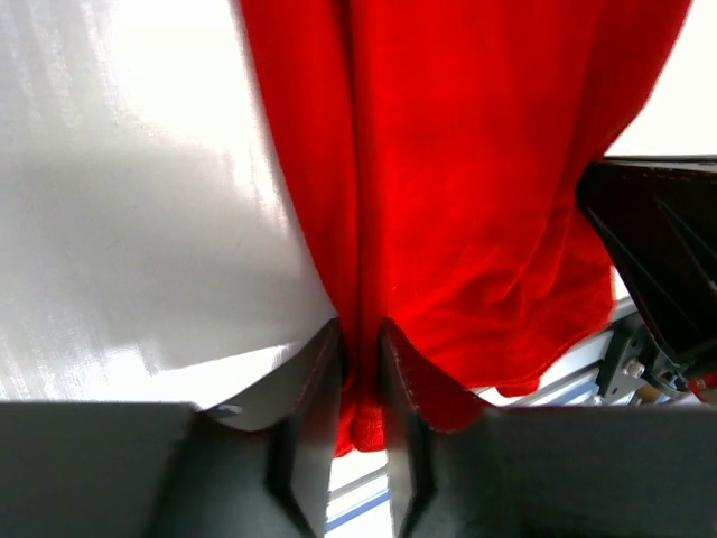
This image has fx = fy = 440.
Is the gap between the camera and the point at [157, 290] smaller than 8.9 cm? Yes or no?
no
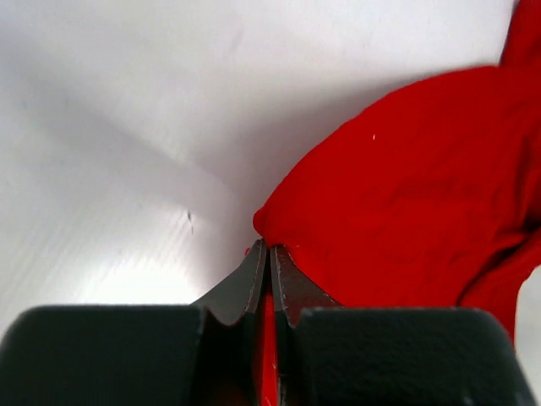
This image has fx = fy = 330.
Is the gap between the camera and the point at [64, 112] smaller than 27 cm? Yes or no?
yes
